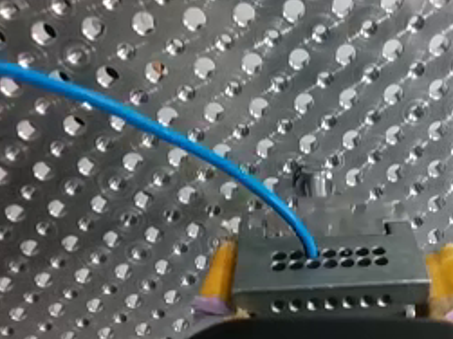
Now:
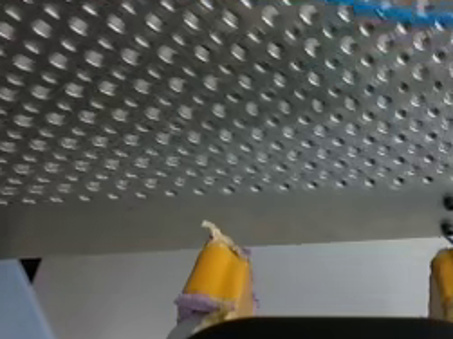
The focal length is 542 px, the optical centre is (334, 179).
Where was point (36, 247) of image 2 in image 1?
out of view
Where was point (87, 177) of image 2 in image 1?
out of view
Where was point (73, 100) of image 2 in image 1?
out of view
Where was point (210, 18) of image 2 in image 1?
out of view
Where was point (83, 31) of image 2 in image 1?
out of view
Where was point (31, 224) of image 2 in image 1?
out of view
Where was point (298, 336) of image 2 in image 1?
on the gripper
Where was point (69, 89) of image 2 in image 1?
out of view
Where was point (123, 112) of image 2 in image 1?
out of view
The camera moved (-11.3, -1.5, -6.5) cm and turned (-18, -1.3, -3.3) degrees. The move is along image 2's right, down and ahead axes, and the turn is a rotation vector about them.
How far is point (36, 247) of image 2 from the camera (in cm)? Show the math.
In image 1: out of view, so can't triangulate
Depth ≈ 42.6 cm
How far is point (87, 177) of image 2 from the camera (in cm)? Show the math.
In image 1: out of view, so can't triangulate
Depth ≈ 37.0 cm
